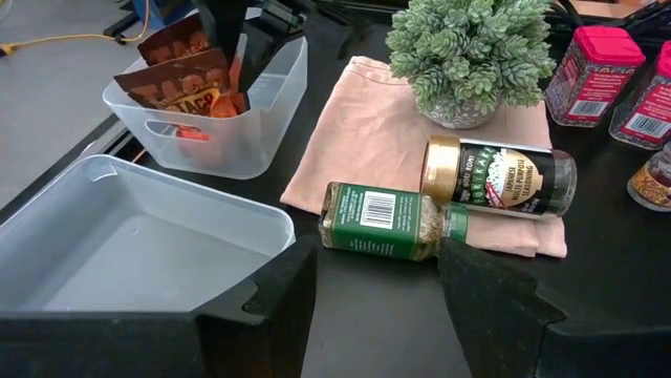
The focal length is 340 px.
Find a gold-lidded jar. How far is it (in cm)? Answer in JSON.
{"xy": [441, 152], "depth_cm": 27.3}
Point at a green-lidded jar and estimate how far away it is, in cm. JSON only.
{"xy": [379, 221], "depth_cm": 24.9}
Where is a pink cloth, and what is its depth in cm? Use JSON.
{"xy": [367, 145], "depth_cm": 35.3}
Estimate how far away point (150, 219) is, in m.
0.304
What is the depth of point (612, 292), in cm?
25.4
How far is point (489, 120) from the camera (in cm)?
37.2
